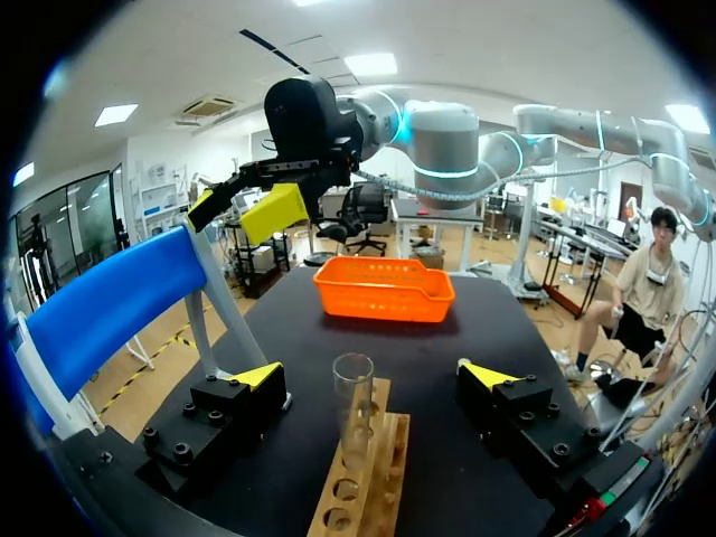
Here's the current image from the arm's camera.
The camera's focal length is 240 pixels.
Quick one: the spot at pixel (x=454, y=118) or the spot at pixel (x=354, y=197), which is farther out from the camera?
spot at pixel (x=354, y=197)
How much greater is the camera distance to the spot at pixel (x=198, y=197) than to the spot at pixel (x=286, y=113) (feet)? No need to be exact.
6
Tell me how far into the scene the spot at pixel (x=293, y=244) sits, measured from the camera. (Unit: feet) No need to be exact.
12
